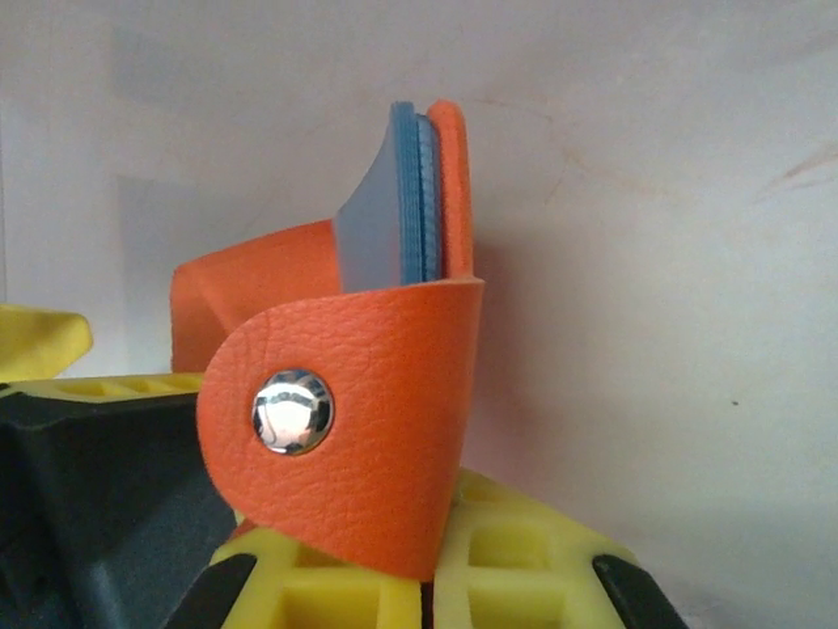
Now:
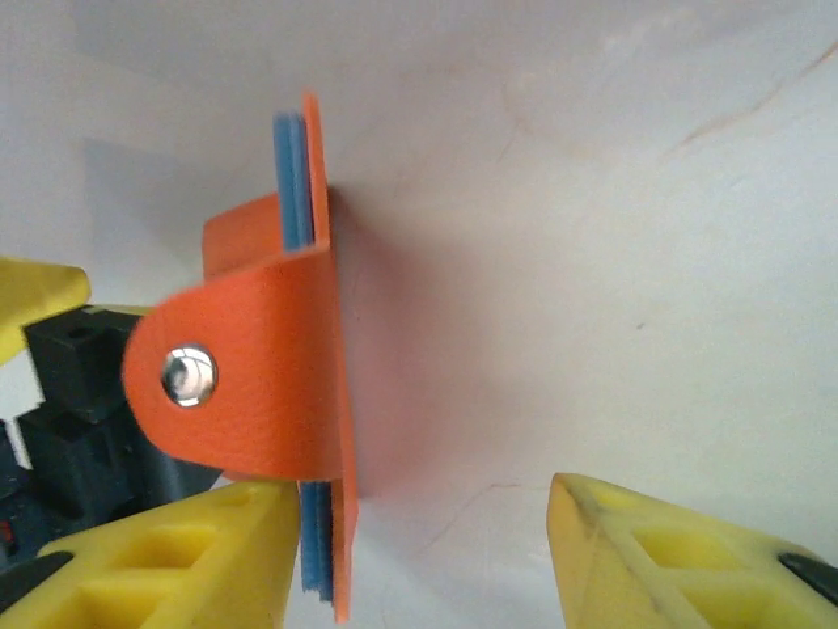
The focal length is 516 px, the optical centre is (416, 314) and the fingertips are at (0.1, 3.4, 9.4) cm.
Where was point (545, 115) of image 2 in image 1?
[599, 147]
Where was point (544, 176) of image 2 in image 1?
[602, 216]
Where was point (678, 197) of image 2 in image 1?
[782, 242]
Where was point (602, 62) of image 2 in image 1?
[669, 81]
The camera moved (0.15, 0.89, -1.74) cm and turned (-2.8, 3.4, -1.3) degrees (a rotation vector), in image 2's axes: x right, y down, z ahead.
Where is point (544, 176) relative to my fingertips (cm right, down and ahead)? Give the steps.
In image 1: (602, 216)
Lens distortion: small
Corrected for the turn = (602, 216) rotated by (2.8, -3.4, 1.3) degrees = (572, 196)
Disparity in x = 572 − 544 = 28 px
Pixels from centre = 572 − 416 = 156 px
Depth = (focal length × move right − pixels from centre × move ahead) / disparity = (516 × 0.15 − 156 × (-1.74)) / 28 = (77.4 − (-271.44)) / 28 = 348.84 / 28 = 12.5 cm
Right of the camera = (x − centre x) × depth / focal length = (544 − 416) × 12.5 / 516 = 3.1 cm
Down from the camera = (y − centre y) × depth / focal length = (176 − 314) × 12.5 / 516 = -3.3 cm
Offset = (right, down, depth) − fingertips = (3.1, -3.3, 12.5) − (0.1, 3.4, 9.4) = (3.0, -6.7, 3.1) cm
Would the fingertips close on that exact spot? no
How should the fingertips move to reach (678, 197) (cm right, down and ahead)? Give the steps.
In image 1: (782, 242)
Lens distortion: small
Corrected for the turn = (782, 242) rotated by (2.8, -3.4, 1.3) degrees = (742, 227)
Disparity in x = 742 − 678 = 64 px
Pixels from centre = 742 − 416 = 326 px
Depth = (focal length × move right − pixels from centre × move ahead) / disparity = (516 × 0.15 − 326 × (-1.74)) / 64 = (77.4 − (-567.24)) / 64 = 644.64 / 64 = 10.1 cm
Right of the camera = (x − centre x) × depth / focal length = (678 − 416) × 10.1 / 516 = 5.1 cm
Down from the camera = (y − centre y) × depth / focal length = (197 − 314) × 10.1 / 516 = -2.3 cm
Offset = (right, down, depth) − fingertips = (5.1, -2.3, 10.1) − (0.1, 3.4, 9.4) = (5.0, -5.7, 0.7) cm
Would the fingertips close on that exact spot? no
